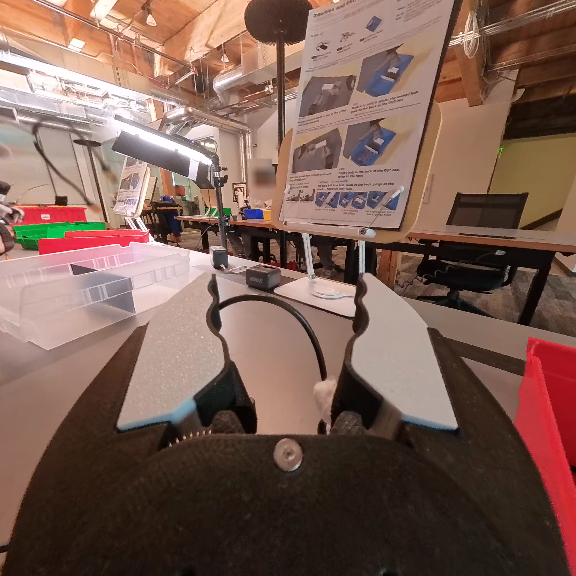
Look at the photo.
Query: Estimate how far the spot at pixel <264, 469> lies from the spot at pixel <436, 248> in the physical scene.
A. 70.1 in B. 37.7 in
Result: A. 70.1 in
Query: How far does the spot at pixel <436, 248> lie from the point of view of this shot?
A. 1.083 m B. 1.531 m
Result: B. 1.531 m
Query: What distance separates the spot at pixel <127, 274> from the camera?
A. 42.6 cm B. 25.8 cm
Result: A. 42.6 cm
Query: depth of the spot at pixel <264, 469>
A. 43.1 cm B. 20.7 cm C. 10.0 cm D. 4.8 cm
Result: D. 4.8 cm
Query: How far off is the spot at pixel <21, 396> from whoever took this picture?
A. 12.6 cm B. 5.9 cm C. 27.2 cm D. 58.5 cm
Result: C. 27.2 cm
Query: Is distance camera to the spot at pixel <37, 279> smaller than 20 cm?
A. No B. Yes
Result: A. No
